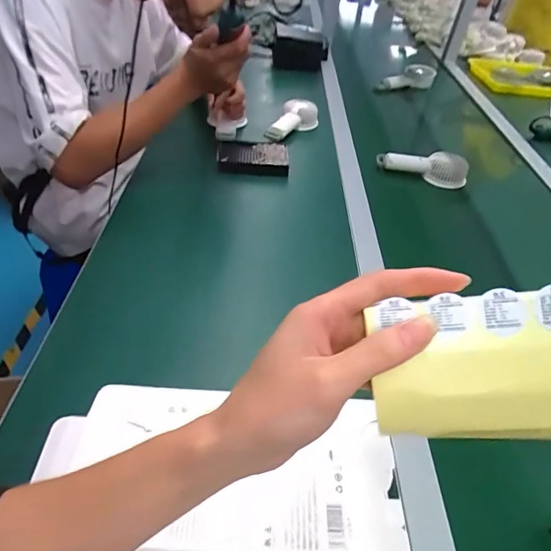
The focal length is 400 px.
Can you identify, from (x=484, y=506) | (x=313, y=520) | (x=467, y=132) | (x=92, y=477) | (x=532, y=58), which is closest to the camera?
(x=92, y=477)

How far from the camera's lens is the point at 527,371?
20.3 cm

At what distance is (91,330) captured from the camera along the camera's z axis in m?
1.040

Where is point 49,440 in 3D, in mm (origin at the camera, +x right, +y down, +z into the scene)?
(-226, 165, 403)

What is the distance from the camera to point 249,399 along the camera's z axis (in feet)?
0.696

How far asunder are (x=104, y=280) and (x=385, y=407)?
36.54 inches

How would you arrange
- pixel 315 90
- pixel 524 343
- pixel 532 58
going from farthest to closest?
pixel 532 58 → pixel 315 90 → pixel 524 343

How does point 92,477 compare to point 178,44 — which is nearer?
point 92,477

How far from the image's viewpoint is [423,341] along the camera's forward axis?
8.12 inches

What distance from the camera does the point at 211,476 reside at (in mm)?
225

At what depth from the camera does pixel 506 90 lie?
1110 mm

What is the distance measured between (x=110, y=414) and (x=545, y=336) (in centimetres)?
39.0

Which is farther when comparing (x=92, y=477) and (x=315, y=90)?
(x=315, y=90)

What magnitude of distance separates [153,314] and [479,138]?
1.489 m

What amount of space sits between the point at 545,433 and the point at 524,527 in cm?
26.4

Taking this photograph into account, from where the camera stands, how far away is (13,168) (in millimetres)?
798

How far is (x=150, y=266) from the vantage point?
1.015 meters

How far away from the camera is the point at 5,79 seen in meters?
0.666

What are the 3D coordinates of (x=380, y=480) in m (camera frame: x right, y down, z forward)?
(0.095, 0.187, 0.366)

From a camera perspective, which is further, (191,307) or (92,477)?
(191,307)

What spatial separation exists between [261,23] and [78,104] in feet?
2.636

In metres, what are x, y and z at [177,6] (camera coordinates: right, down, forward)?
(-0.366, -1.004, 1.500)

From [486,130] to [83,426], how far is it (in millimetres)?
1843
